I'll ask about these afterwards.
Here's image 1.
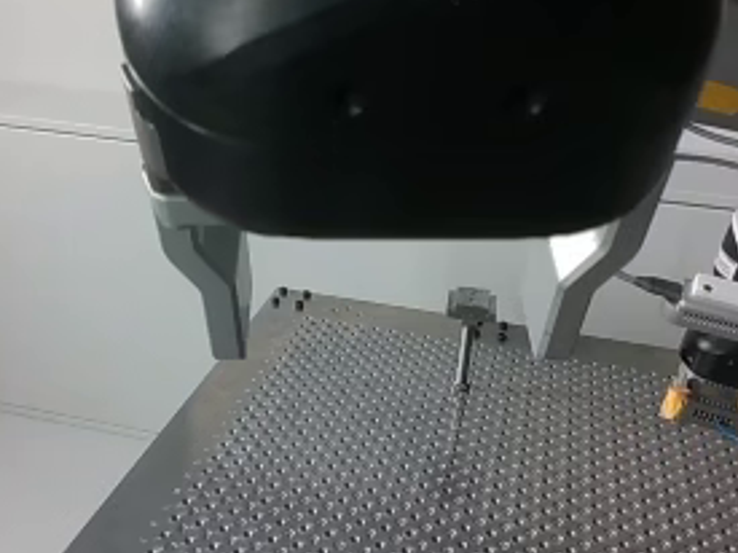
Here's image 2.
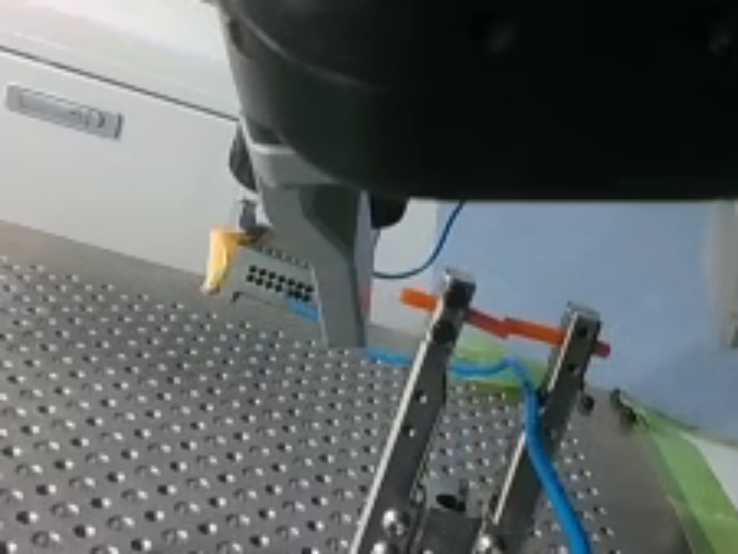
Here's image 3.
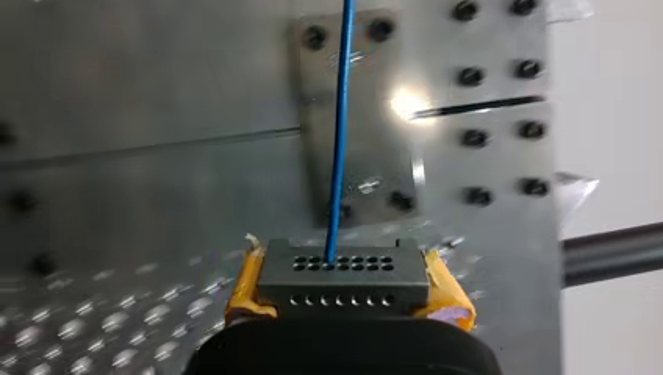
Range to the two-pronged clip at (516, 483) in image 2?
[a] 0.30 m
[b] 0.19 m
b
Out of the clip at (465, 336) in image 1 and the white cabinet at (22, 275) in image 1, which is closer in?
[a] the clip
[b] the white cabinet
a
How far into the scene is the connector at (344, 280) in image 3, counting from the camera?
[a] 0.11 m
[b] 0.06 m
a
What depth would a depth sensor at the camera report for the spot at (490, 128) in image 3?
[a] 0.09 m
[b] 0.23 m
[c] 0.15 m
b
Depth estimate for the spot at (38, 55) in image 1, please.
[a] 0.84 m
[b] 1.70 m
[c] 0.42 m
b
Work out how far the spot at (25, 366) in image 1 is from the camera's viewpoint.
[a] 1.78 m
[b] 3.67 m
a
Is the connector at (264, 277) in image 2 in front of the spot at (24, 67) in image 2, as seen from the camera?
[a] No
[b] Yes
b
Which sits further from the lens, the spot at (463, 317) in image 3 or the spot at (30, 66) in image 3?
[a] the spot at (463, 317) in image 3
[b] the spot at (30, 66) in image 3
b
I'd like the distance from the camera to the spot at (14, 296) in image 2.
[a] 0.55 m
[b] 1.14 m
a
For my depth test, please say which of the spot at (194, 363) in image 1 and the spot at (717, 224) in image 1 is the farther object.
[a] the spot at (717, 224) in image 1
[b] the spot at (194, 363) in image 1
b
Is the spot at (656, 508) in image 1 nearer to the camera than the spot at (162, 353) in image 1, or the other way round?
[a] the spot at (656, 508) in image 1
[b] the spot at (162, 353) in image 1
a
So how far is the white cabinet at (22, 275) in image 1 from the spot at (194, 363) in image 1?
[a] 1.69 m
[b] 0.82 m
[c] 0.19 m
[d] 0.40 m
d
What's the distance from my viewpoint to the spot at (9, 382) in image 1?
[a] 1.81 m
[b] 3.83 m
a
